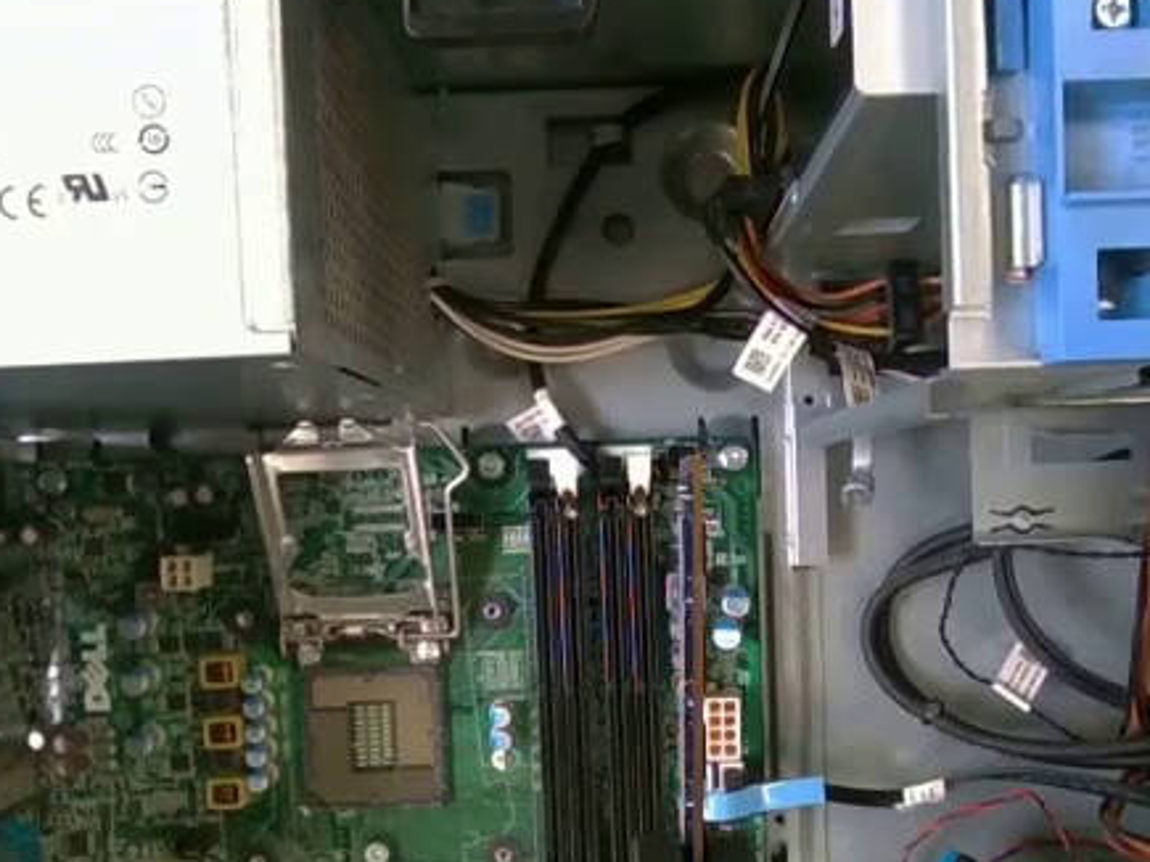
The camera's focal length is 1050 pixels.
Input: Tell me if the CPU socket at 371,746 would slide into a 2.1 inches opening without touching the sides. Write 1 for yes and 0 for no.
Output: 1
